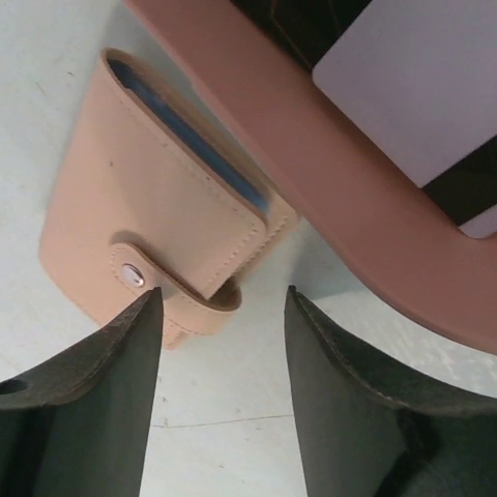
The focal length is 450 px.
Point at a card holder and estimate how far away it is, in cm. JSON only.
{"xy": [170, 216], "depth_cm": 13.9}
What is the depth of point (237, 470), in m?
0.23
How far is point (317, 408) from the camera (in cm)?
9.8
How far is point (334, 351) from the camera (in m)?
0.09
